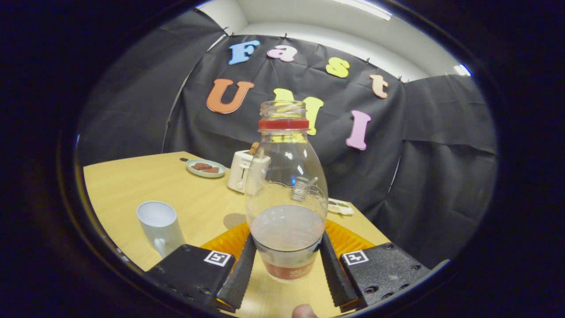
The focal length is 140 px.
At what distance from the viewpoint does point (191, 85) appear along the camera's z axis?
2.664 feet

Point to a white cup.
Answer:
(159,225)

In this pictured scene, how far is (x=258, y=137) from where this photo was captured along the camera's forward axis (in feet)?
2.820

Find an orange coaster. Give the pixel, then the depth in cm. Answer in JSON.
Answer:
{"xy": [229, 240], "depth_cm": 9.4}

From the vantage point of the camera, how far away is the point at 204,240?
0.218 meters

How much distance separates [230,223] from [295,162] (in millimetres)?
315

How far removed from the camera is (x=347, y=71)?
866 millimetres

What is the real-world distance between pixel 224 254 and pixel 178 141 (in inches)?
44.90

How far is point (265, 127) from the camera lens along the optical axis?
3.53 inches

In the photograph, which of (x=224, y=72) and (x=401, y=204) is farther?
(x=224, y=72)

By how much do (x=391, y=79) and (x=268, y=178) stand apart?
1.565m

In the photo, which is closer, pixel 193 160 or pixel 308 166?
pixel 308 166

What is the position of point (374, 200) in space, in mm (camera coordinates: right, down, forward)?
(657, 306, 907)

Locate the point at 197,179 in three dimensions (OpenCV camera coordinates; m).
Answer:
(-0.360, 0.067, 0.501)

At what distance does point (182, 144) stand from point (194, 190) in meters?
0.692

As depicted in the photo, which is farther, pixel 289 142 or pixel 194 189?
pixel 194 189

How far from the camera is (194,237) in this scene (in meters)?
0.217

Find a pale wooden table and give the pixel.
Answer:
(132, 181)

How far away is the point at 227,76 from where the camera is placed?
33.21 inches

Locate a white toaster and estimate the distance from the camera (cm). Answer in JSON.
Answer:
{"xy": [240, 170], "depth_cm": 50.5}

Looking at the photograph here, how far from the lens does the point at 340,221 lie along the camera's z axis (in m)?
0.510
